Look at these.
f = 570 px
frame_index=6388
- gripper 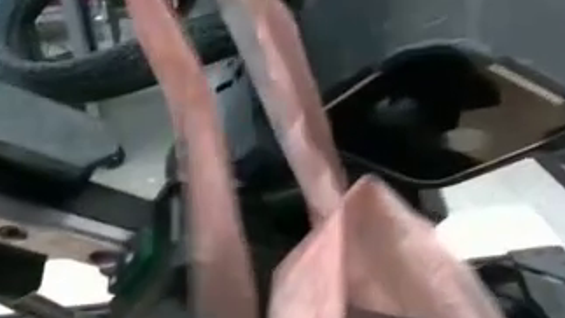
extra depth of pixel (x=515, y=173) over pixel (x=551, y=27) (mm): 2340
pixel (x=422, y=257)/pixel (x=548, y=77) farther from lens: pixel (x=548, y=77)
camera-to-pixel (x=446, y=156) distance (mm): 134
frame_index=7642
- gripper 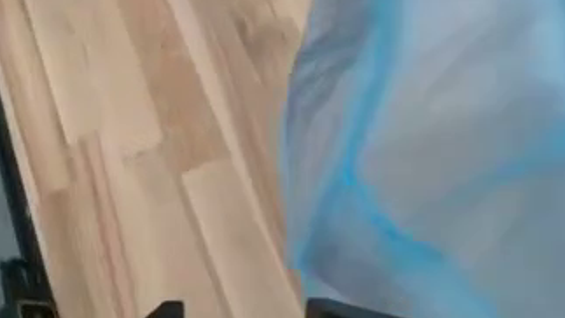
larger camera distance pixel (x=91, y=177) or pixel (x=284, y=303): pixel (x=91, y=177)
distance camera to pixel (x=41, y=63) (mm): 518
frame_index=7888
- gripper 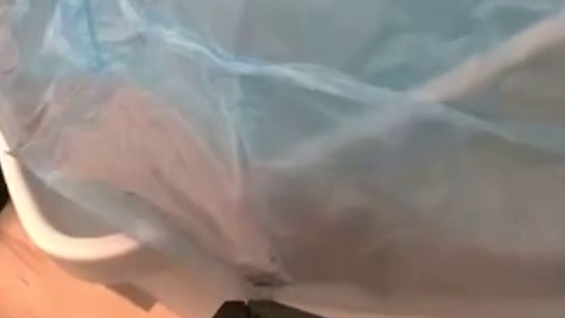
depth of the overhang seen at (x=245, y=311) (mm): 96
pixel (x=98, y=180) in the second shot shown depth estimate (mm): 467
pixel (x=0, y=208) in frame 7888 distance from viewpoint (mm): 585
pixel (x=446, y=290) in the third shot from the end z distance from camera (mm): 89
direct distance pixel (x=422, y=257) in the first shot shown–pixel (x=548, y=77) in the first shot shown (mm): 45
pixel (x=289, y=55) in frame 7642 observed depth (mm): 468
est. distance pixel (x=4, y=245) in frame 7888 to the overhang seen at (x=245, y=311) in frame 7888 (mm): 541
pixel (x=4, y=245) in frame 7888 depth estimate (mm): 551
